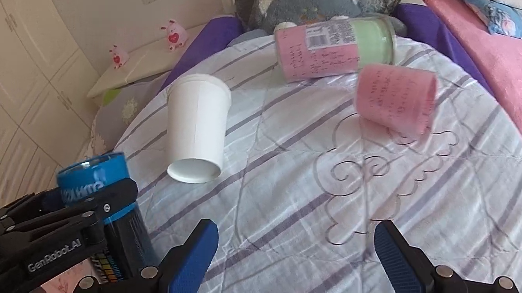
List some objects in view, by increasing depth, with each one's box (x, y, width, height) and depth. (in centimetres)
pink cup: [355, 64, 82, 75], 18.3 cm
white cup: [167, 74, 64, 109], 21.2 cm
pink cup: [275, 20, 85, 62], 23.8 cm
pink plush toy: [161, 19, 27, 32], 98.2 cm
white cabinet: [88, 25, 117, 73], 103.8 cm
pink plush toy: [109, 45, 20, 24], 112.0 cm

